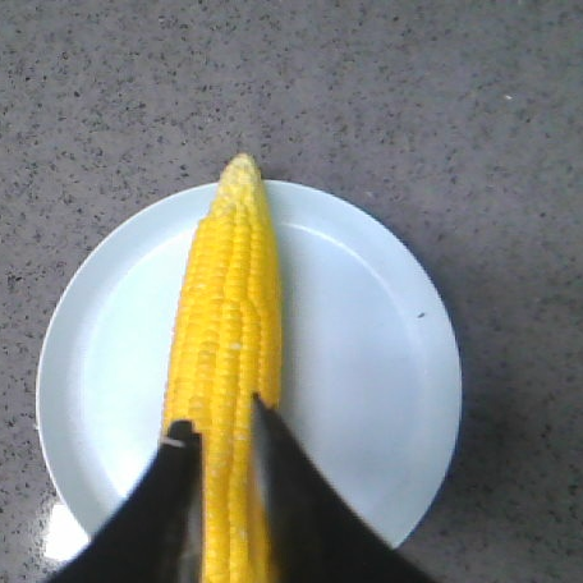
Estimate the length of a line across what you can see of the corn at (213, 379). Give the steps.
Actual size ≈ 4.4 cm
Edges: (169, 376), (278, 384)
Size in pixels = √((278 - 169)² + (384 - 376)²) = 109 px
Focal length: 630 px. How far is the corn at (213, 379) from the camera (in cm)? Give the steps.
Distance from the camera = focal length × actual size / size in pixels = 630 × 4.4 / 109 = 25.4 cm
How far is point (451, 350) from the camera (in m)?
0.26
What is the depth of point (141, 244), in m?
0.30
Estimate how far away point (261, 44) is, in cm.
32.8
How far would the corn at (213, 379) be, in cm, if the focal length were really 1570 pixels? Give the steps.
Distance from the camera = focal length × actual size / size in pixels = 1570 × 4.4 / 109 = 63.4 cm
